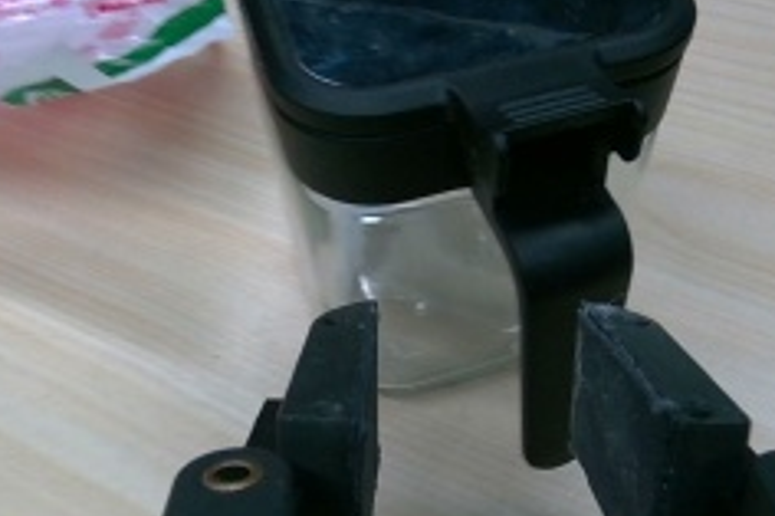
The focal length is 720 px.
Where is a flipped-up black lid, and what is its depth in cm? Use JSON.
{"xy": [395, 4], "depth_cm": 12.0}
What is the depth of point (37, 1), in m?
0.240
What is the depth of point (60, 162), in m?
0.231
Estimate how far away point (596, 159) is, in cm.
10.7
